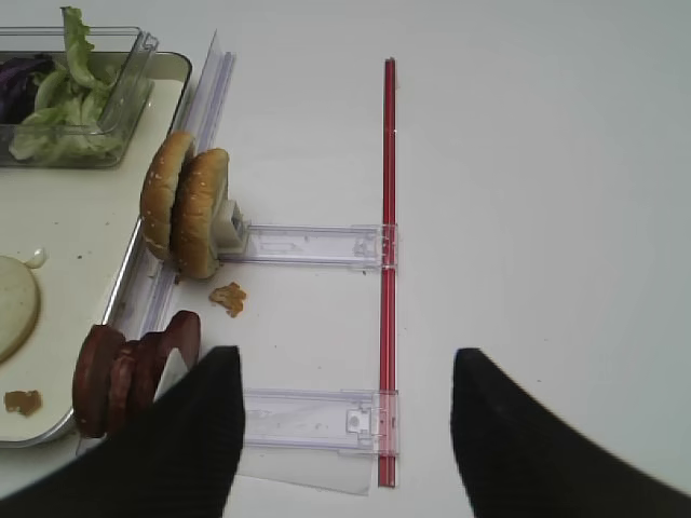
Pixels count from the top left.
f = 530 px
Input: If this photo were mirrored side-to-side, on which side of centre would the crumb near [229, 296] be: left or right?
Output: right
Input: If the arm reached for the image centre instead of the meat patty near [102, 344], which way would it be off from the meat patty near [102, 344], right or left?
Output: right
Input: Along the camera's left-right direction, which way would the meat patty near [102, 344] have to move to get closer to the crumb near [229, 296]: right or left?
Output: right
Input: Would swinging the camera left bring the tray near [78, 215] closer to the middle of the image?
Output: yes
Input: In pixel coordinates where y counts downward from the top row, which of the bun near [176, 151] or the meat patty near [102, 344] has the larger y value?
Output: the meat patty
